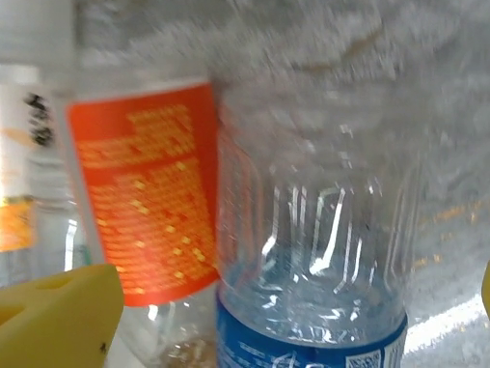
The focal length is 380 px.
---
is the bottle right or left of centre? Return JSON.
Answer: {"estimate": "right"}
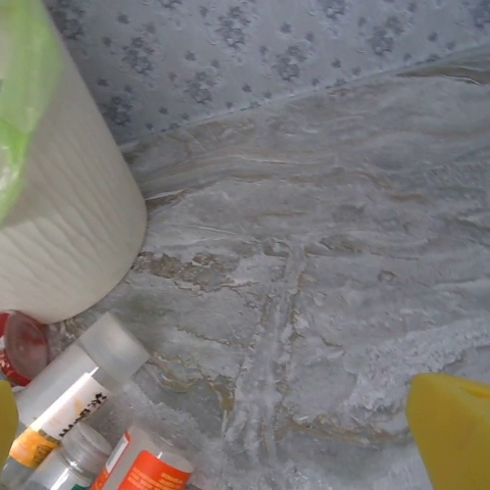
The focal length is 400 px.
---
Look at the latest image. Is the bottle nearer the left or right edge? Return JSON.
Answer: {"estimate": "left"}
